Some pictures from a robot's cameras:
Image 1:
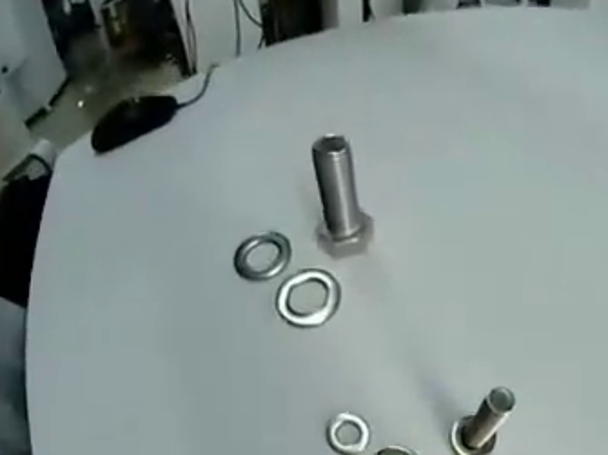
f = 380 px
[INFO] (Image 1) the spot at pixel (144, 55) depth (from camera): 344.0 cm
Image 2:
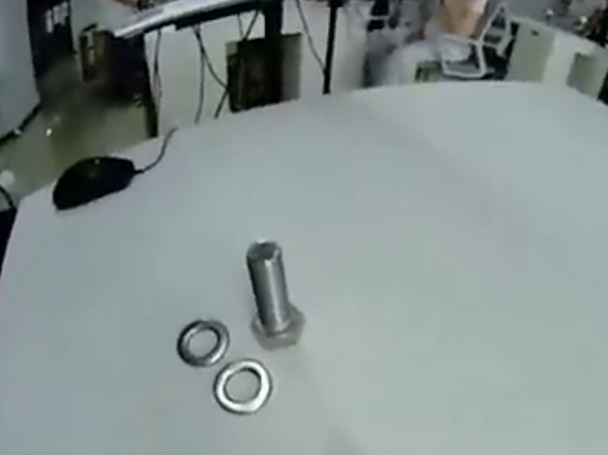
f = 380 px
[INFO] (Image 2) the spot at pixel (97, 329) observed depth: 25.4 cm
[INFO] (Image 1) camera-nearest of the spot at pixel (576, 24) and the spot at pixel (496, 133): the spot at pixel (496, 133)
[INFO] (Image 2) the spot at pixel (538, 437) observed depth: 16.1 cm
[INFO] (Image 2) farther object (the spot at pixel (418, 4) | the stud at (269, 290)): the spot at pixel (418, 4)
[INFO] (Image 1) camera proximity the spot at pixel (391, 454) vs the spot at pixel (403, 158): the spot at pixel (391, 454)
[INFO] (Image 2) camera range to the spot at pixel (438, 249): 29.2 cm
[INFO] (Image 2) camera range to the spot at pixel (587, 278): 25.6 cm
